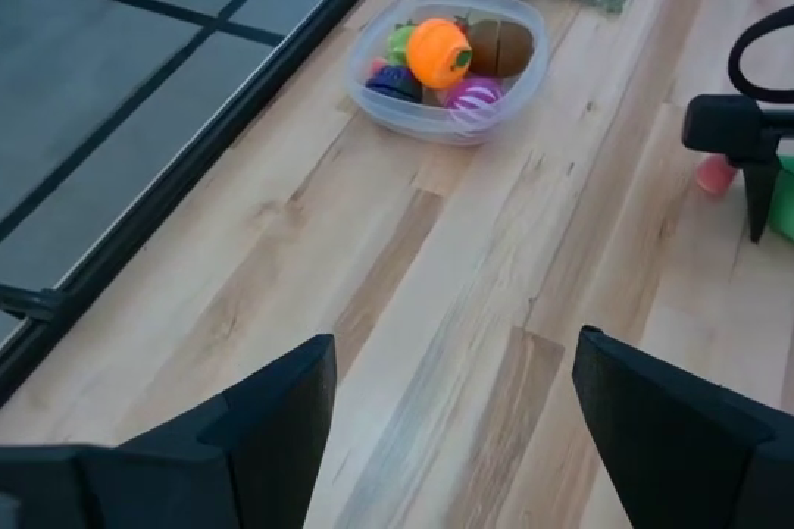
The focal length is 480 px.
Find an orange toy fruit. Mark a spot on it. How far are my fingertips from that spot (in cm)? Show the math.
Where the fingertips would meet: pixel (451, 353), depth ≈ 11.0 cm
Orange toy fruit: pixel (437, 46), depth ≈ 39.2 cm
Ahead = object depth − fingertip depth = 39.2 − 11.0 = 28.2 cm
Right of the fingertips ≈ 1.5 cm
Down from the fingertips ≈ -20.4 cm
Straight-line distance = √(ahead² + right² + down²) = √(28.2² + 1.5² + (-20.4)²) = 34.8 cm
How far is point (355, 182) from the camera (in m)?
0.428
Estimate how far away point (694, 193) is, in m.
0.384
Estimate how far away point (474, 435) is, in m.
0.313
